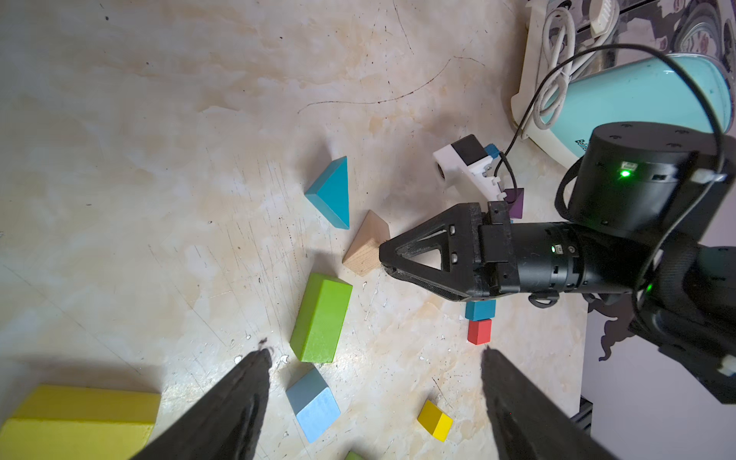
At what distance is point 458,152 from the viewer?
25.2 cm

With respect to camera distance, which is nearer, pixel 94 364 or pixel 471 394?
pixel 94 364

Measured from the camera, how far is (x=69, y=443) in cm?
13.0

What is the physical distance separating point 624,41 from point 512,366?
1.329ft

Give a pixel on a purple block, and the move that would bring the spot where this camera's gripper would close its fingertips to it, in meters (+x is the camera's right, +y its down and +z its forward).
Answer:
(516, 202), offset (0.207, -0.074, 0.268)

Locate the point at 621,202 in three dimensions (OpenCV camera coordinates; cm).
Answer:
(17.0, -1.1, 17.3)

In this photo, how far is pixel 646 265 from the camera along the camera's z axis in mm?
176

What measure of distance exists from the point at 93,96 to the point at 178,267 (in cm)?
10.5

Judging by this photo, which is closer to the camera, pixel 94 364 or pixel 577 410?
pixel 94 364

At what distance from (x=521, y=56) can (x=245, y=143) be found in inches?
17.33

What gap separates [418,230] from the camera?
0.723 feet

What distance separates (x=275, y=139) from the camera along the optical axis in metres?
0.206

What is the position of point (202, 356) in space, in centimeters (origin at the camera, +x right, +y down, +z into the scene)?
(-12.1, 9.1, 18.4)

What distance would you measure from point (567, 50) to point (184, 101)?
399 mm

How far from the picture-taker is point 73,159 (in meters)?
0.146

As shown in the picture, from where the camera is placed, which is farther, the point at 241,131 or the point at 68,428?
the point at 241,131

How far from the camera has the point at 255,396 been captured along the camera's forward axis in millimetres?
91

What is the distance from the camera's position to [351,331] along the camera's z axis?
0.830 feet
